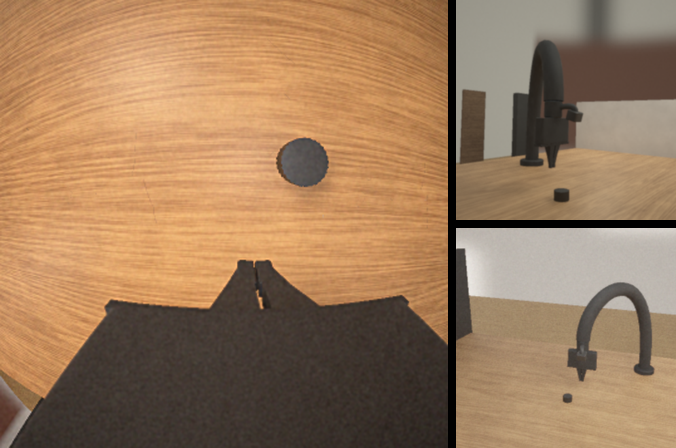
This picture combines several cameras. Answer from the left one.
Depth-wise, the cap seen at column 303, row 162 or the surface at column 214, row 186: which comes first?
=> the cap seen at column 303, row 162
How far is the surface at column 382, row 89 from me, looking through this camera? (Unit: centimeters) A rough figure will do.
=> Looks like 14 centimeters.
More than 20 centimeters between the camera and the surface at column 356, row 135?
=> no
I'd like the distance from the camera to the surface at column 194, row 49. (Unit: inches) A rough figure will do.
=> Around 6 inches.
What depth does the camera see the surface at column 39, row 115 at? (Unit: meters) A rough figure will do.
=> Looks like 0.16 meters.
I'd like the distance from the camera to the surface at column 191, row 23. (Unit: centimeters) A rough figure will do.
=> Close to 13 centimeters.
